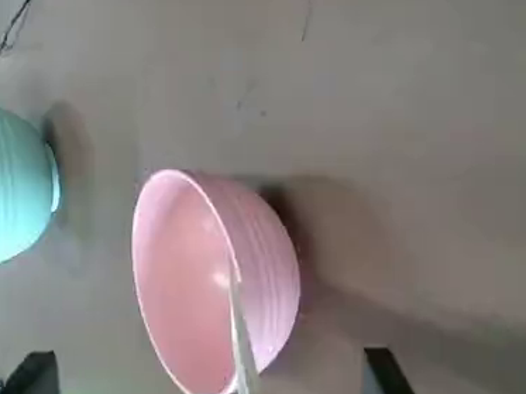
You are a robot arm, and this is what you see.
**Question:** For a straight-on approach to the spoon at (243,360), what lateral and vertical repositioning does the gripper need first? Give it in mm. Format: JSON Use signs: + is left and down.
**Answer:** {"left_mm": -8, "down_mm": 18}

**Question:** Along the line the hand is pointing, how far ahead of the fingertips does the spoon at (243,360) lie? Give it in mm. Format: JSON
**Answer:** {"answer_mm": 32}

